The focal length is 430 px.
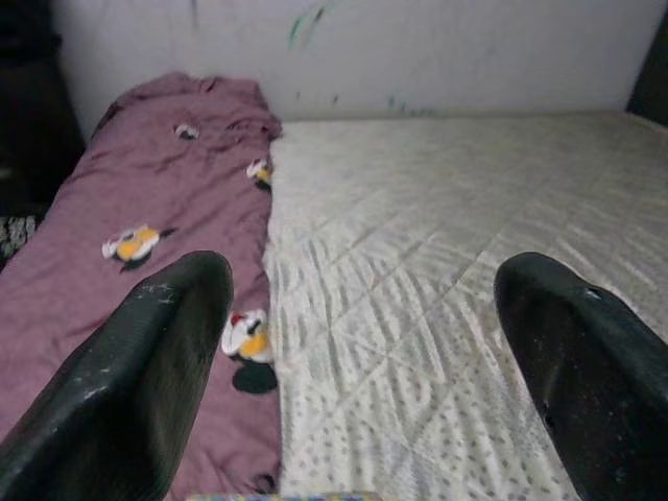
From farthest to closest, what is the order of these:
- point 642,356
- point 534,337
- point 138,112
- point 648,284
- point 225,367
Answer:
point 138,112, point 648,284, point 225,367, point 534,337, point 642,356

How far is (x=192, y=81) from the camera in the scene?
1208mm

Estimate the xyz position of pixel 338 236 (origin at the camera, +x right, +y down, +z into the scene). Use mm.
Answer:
(1, -29, 805)

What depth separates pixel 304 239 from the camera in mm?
796

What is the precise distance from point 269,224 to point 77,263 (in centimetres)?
33.4

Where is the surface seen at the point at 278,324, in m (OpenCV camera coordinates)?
(-0.087, 0.104, 0.615)

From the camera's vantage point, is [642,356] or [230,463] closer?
[642,356]

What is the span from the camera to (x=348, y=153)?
1.135 meters

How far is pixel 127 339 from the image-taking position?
0.063 metres

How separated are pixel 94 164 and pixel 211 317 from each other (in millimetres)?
1025

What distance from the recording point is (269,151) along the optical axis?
112.6 centimetres

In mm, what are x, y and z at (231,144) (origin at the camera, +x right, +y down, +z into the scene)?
(-267, -268, 1059)

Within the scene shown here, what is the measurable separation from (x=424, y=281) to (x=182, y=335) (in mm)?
649

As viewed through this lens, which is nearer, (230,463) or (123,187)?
(230,463)

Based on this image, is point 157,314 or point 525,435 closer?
point 157,314

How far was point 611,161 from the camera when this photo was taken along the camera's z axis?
1.141 metres

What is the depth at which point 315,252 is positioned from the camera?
0.761 metres

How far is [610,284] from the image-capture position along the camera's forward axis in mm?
700

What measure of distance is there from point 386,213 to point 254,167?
32.9cm

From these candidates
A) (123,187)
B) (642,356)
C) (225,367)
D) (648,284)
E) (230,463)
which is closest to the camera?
(642,356)

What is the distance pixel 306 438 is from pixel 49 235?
614 millimetres

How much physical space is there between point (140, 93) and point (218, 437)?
1.058 meters

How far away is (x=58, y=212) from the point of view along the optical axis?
825mm
